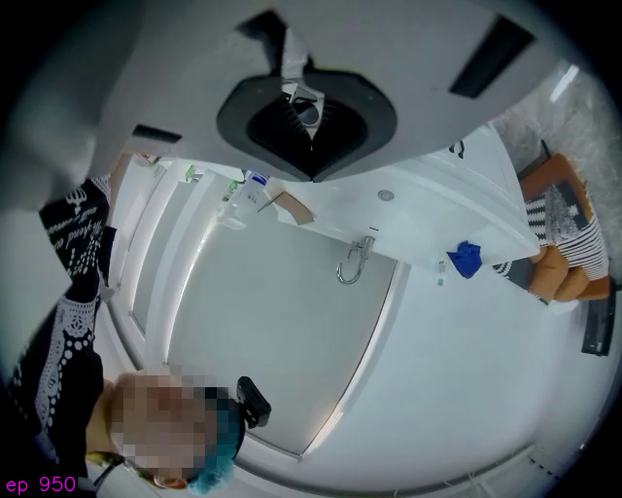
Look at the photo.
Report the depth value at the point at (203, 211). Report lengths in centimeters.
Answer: Roughly 108.6 centimeters.
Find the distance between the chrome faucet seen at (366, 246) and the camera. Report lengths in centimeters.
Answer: Roughly 67.2 centimeters.
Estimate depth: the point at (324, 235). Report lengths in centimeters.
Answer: Roughly 96.8 centimeters.
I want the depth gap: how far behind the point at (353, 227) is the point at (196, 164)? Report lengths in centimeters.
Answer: Roughly 43.1 centimeters.
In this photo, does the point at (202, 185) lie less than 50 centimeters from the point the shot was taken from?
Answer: No.
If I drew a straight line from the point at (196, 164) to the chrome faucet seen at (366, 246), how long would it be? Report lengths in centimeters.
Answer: Roughly 171.5 centimeters.
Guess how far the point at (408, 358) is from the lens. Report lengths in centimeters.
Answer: Roughly 57.8 centimeters.
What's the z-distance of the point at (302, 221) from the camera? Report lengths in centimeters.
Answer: Roughly 75.1 centimeters.
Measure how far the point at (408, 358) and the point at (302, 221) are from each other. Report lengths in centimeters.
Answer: Roughly 91.3 centimeters.
